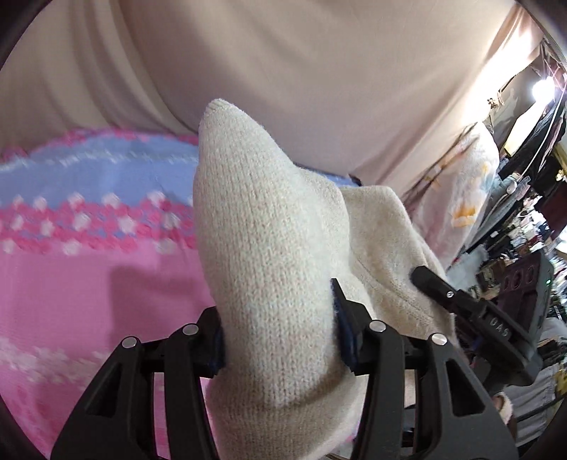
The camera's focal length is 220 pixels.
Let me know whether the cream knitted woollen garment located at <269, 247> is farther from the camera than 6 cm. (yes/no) yes
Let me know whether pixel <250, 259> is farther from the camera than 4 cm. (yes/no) yes
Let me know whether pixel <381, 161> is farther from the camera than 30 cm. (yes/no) yes
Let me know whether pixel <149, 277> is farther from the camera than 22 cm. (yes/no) yes
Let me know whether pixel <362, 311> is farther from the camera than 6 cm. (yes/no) yes
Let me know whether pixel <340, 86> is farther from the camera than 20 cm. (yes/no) yes
